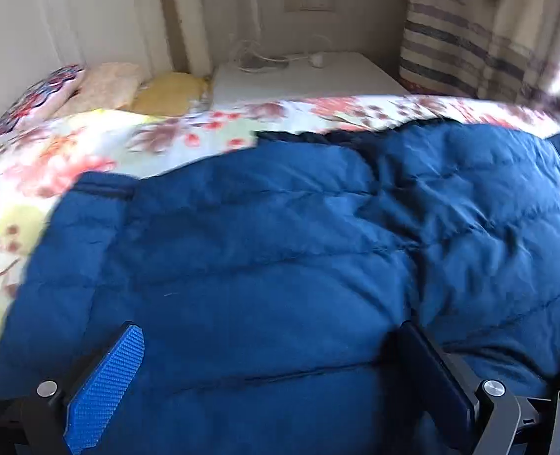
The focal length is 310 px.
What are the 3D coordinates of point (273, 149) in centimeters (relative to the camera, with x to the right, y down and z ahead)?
(-0.4, -4.8, 18.5)

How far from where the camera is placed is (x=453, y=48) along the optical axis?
63.0 cm

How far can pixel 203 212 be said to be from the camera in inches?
6.09

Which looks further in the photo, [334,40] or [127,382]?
[334,40]

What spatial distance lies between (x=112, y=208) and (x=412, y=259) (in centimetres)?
17.4

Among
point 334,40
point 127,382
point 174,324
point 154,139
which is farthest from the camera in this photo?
point 334,40

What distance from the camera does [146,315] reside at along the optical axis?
0.117m

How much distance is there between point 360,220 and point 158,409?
4.72 inches

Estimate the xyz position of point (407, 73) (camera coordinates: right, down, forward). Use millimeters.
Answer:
(372, -449, 753)

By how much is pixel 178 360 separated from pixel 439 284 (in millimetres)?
110

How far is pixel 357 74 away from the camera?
789mm

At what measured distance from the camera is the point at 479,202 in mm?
140

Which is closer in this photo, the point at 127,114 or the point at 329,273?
the point at 329,273

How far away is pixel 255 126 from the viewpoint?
0.315m

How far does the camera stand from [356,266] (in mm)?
123

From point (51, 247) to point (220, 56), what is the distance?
96.8 cm

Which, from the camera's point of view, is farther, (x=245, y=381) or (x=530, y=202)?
(x=530, y=202)

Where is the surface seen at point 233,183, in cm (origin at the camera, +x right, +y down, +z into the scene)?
(-2.6, -2.5, 16.9)

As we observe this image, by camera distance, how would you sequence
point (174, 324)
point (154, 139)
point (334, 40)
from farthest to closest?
point (334, 40) > point (154, 139) > point (174, 324)

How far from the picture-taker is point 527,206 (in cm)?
13.6

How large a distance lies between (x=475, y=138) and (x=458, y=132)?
0.013 metres

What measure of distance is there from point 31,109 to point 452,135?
0.882 metres

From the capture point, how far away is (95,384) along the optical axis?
2.70 inches
